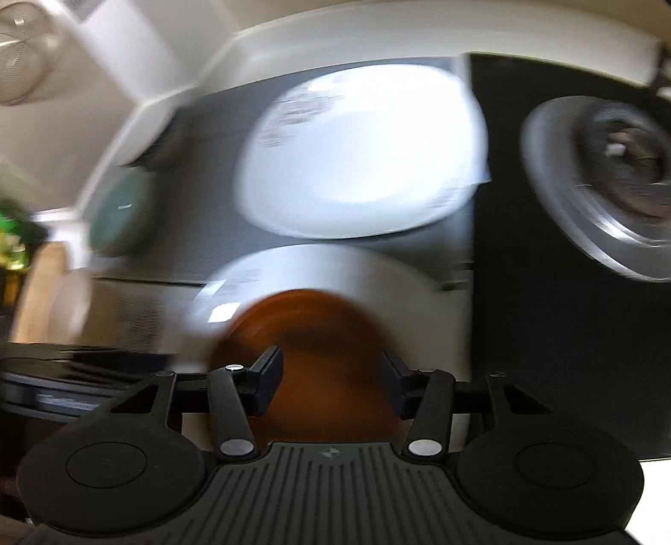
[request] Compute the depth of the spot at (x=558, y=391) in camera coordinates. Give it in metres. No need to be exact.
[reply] 0.16
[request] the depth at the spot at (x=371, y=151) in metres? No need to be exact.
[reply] 0.27
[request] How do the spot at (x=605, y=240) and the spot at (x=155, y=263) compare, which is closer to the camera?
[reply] spot at (x=605, y=240)
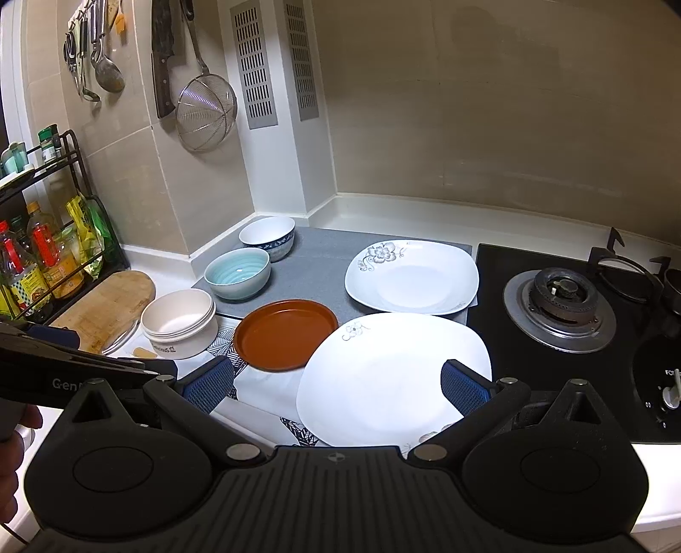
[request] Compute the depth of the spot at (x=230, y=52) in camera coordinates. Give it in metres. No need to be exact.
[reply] 0.53
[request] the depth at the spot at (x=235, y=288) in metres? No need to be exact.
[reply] 0.51
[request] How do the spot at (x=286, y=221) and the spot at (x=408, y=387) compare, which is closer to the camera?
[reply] spot at (x=408, y=387)
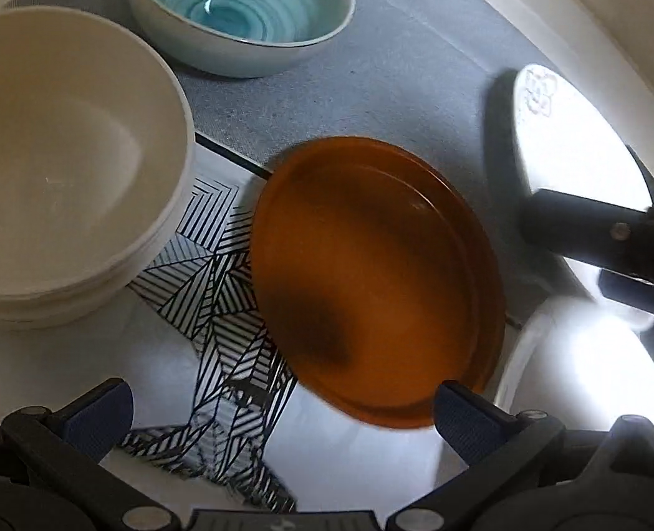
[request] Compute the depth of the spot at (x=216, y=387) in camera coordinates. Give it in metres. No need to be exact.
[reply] 0.19
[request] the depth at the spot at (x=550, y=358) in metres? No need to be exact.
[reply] 0.26
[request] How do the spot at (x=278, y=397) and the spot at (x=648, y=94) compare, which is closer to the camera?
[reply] spot at (x=278, y=397)
